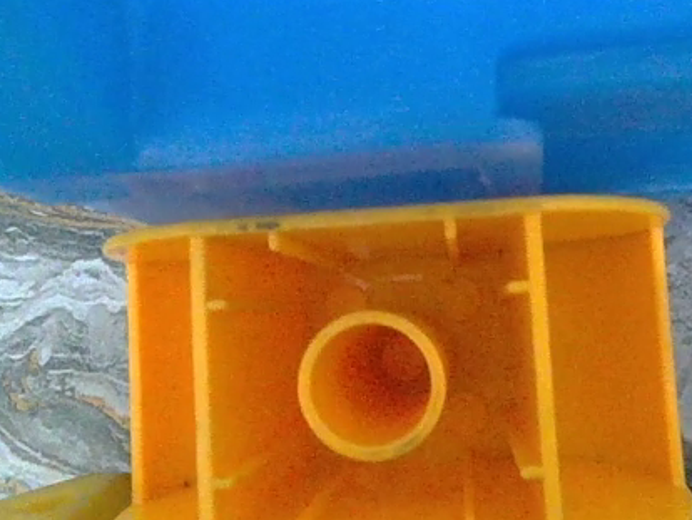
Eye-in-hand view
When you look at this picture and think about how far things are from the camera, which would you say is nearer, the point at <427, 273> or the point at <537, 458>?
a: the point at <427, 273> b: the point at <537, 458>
b: the point at <537, 458>
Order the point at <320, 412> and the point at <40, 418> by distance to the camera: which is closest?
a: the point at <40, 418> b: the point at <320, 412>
b: the point at <320, 412>
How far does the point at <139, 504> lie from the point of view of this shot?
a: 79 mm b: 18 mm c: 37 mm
a: 79 mm
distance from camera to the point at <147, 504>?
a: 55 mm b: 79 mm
b: 79 mm
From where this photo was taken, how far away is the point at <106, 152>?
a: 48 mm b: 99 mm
a: 48 mm
